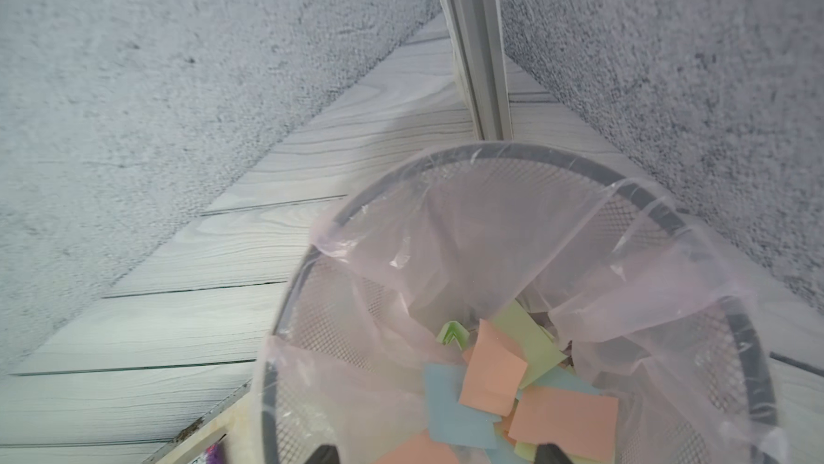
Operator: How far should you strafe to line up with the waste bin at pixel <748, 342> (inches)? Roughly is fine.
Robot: right 5
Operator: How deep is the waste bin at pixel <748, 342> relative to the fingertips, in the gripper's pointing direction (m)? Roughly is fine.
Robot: 0.04
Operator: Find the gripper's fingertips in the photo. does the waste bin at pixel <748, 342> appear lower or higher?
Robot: higher
